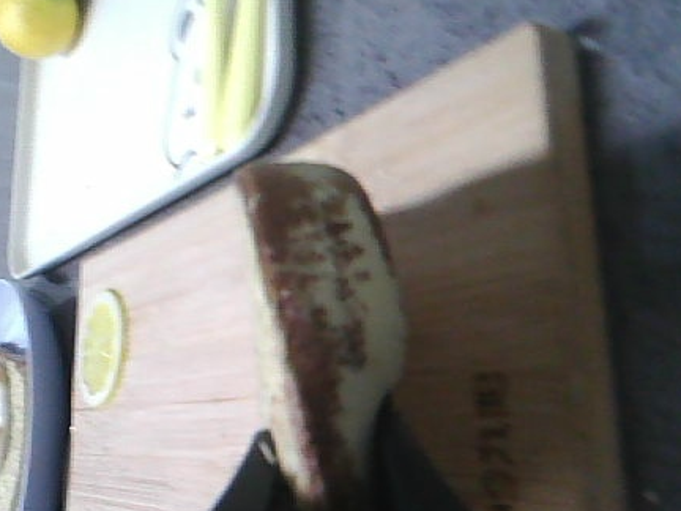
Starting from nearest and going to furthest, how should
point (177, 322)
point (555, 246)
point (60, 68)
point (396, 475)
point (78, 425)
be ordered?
point (396, 475), point (555, 246), point (177, 322), point (78, 425), point (60, 68)

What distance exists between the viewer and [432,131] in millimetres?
223

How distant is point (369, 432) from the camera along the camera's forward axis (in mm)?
98

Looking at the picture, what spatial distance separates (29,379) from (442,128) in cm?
33.1

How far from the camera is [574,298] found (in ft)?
0.588

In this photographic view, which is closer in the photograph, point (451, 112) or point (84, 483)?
point (451, 112)

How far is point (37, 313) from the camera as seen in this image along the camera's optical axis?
48.2 centimetres

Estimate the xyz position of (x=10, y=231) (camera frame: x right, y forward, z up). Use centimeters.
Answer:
(-27.1, 63.4, 2.0)

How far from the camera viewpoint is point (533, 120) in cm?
19.3

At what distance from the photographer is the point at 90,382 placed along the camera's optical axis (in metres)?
0.396

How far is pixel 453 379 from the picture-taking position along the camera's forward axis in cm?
20.2

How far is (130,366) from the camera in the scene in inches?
14.42

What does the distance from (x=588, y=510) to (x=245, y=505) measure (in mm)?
106

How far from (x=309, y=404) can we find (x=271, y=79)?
0.227 m

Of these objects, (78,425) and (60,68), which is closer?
(78,425)

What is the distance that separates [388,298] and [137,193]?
13.57 inches

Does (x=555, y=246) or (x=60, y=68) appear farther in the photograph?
(x=60, y=68)

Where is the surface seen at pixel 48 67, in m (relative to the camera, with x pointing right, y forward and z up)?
(-0.227, 0.602, 0.146)

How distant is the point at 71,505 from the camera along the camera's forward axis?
40.0cm

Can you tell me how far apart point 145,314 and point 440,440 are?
198 millimetres

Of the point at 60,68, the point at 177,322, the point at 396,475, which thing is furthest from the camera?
the point at 60,68

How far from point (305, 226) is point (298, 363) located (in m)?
0.021

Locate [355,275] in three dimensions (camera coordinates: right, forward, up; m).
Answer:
(0.002, 0.105, -0.003)
